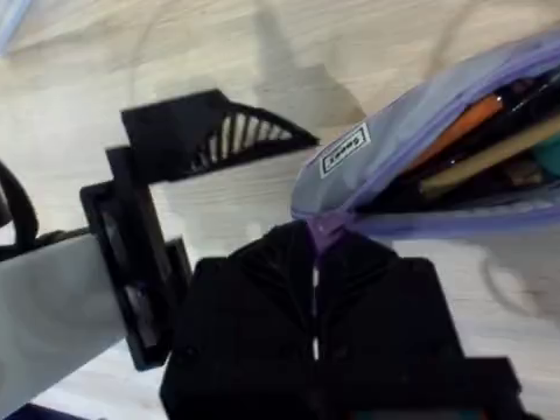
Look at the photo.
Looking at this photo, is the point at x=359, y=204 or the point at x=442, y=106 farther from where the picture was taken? The point at x=359, y=204.
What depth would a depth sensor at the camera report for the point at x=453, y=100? Approximately 18.7 cm.
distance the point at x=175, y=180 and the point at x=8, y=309 Approximately 9.0 cm.
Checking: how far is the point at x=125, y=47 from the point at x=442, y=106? Approximately 32.1 cm.
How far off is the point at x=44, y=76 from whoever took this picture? Approximately 46.9 cm.
